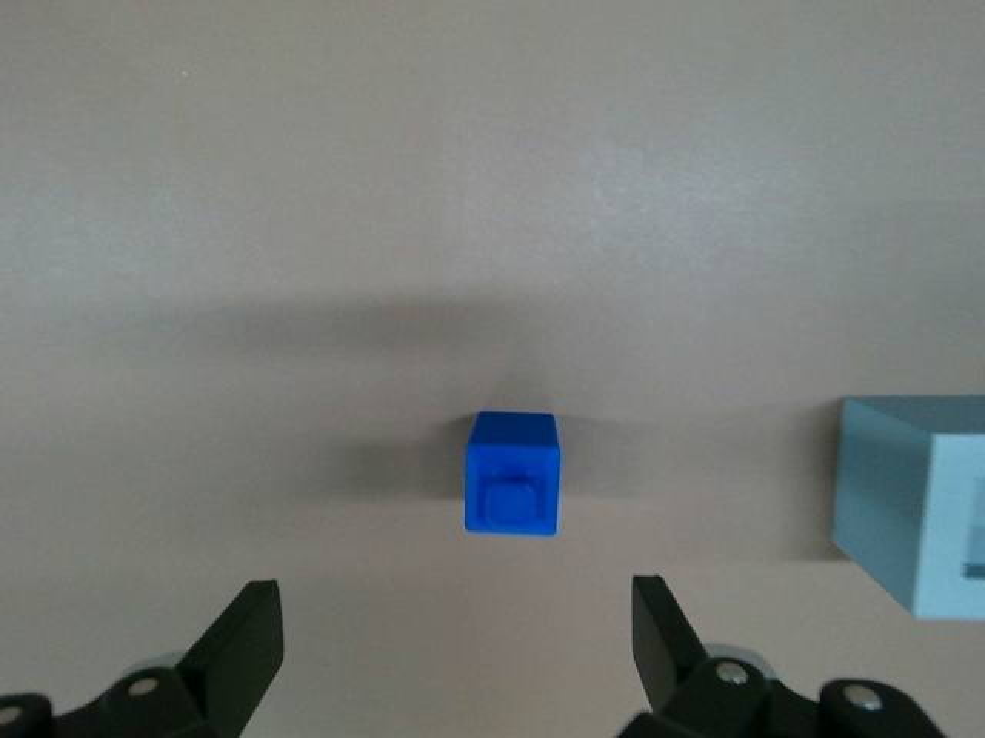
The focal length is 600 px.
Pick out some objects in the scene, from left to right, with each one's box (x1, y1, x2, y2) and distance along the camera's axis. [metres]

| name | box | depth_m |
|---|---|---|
| blue block | [465, 411, 562, 537] | 0.287 |
| blue block | [833, 395, 985, 620] | 0.279 |

